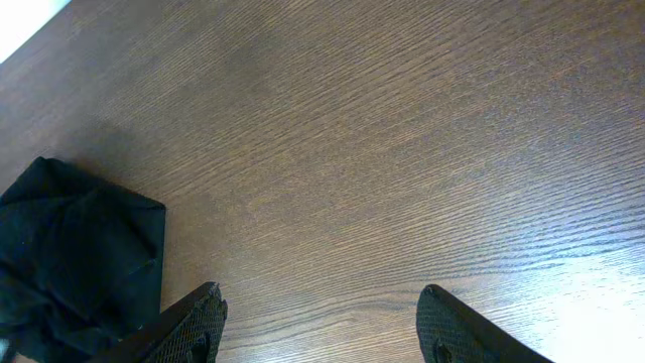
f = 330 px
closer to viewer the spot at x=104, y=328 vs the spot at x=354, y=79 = The spot at x=354, y=79.
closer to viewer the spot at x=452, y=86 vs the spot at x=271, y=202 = The spot at x=452, y=86.
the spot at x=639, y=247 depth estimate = 9.1 inches.
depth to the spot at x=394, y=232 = 11.1 inches.
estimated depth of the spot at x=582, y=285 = 9.6 inches.
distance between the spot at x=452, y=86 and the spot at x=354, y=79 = 3.1 inches.
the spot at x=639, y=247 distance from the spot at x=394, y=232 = 6.7 inches.
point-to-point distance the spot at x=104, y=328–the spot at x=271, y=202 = 8.7 inches.
